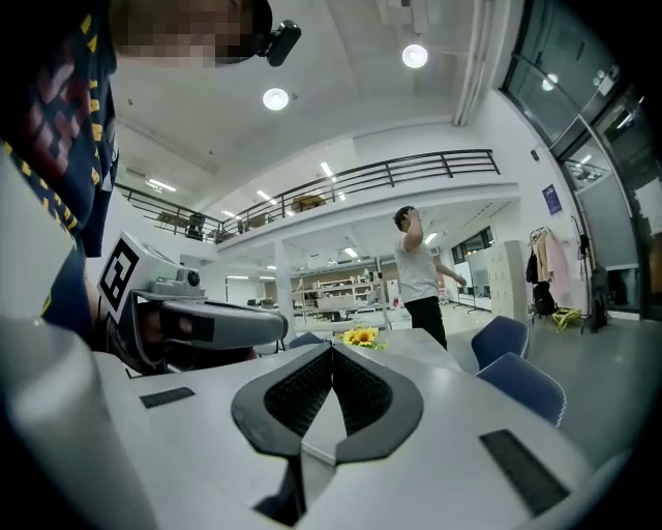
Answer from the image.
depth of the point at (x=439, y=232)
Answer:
3.93 meters.
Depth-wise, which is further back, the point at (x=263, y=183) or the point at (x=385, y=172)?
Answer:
The point at (x=263, y=183).
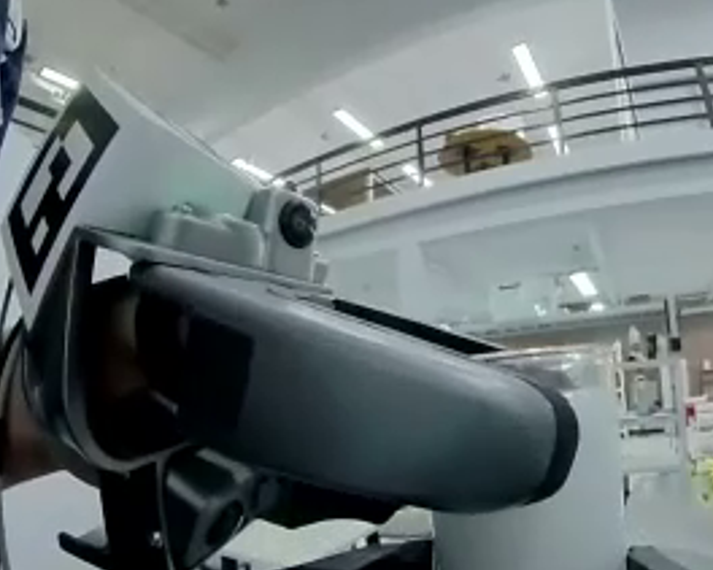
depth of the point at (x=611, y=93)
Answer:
2.95 meters.
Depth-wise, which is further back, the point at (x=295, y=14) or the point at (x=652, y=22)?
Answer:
The point at (x=295, y=14).
